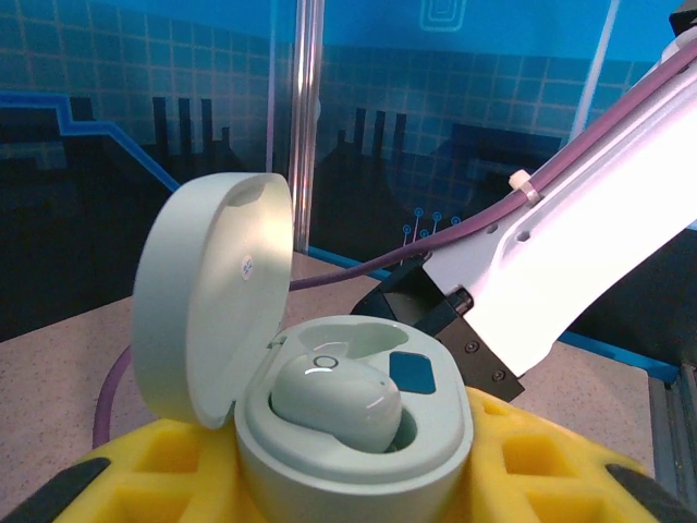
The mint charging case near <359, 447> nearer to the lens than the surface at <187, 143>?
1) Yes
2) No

1

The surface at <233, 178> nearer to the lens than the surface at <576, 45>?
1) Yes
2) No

1

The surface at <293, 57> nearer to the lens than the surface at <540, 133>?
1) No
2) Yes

1

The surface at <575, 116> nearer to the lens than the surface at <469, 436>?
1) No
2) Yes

1

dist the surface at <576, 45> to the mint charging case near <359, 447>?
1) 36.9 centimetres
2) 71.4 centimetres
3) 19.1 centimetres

2

